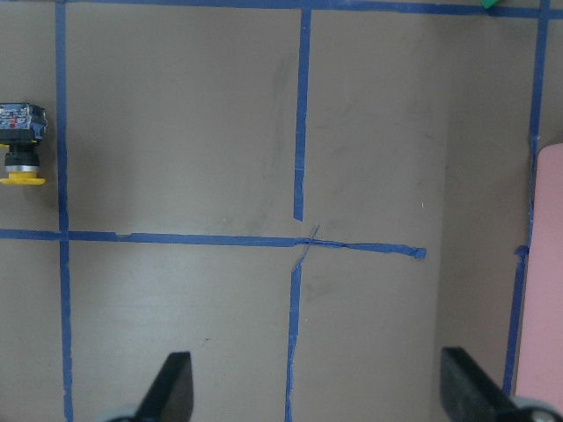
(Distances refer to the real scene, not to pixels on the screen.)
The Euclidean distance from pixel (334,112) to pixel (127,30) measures 21.7 cm.
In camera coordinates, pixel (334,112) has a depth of 40.7 cm.
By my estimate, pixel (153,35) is 39.8 cm from the camera.
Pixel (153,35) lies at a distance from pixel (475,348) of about 46.2 cm.
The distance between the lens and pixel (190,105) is 40.6 cm.
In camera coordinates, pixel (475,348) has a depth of 43.6 cm.
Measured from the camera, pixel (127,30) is 39.7 cm away.
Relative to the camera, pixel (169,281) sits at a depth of 42.7 cm.
